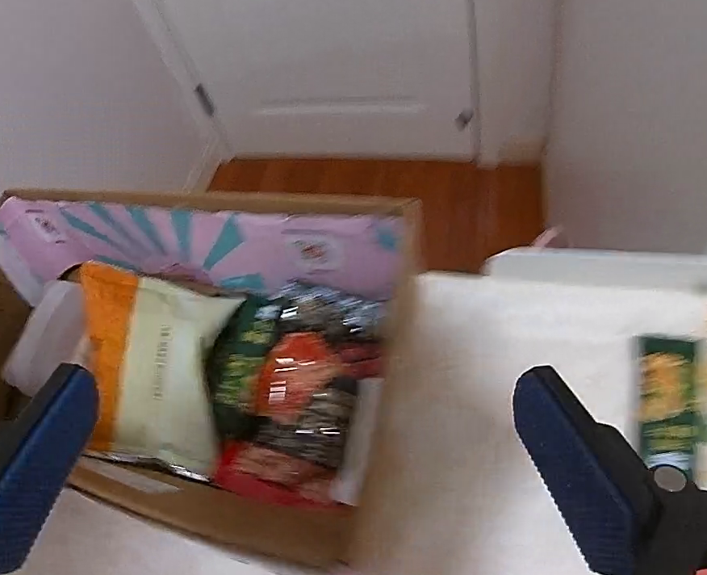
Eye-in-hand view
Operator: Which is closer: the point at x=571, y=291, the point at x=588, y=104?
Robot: the point at x=571, y=291
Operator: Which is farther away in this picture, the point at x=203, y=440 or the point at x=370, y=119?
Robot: the point at x=370, y=119
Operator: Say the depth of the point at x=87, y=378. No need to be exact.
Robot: 10 centimetres
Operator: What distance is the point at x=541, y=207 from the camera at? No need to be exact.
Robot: 124 centimetres
